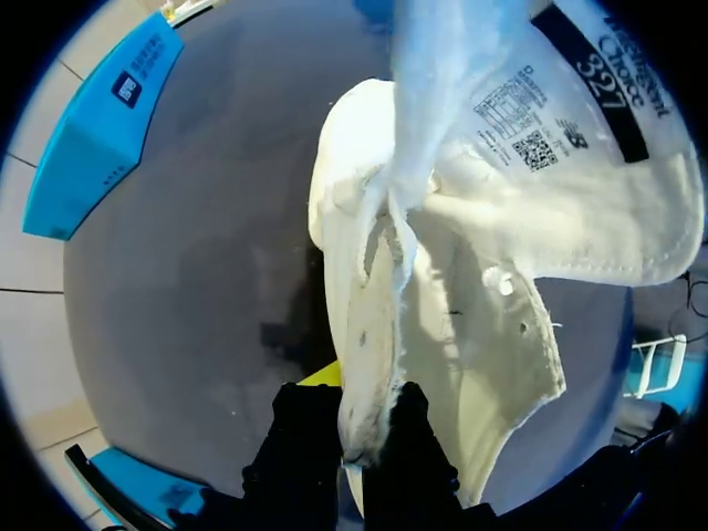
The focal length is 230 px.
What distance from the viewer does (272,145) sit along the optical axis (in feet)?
0.566

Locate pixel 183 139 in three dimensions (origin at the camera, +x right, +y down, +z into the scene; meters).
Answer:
(-0.187, -0.145, 0.178)

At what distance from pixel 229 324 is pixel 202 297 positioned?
34mm

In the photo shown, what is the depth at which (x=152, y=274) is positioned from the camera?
0.168m

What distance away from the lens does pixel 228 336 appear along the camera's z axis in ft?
0.532

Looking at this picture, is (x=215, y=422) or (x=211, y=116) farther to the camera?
(x=211, y=116)

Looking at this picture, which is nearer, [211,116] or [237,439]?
[237,439]

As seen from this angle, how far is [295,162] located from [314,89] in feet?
0.300

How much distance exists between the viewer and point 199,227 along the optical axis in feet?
0.555

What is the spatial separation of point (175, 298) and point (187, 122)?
0.201m

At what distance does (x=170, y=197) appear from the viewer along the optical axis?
17.3 centimetres

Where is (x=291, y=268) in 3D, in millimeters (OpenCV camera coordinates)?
(-43, -2, 164)

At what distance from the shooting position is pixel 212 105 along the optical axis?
180mm

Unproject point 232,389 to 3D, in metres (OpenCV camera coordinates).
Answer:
(-0.099, 0.099, 0.159)

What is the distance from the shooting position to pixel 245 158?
172 millimetres

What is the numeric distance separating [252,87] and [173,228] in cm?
17.1

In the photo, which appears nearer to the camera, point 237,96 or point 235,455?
point 235,455

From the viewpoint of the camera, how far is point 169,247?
169 mm

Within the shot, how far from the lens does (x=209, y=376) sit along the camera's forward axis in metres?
0.160

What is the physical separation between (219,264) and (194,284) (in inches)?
1.27

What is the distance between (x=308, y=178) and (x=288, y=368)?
5.72 inches
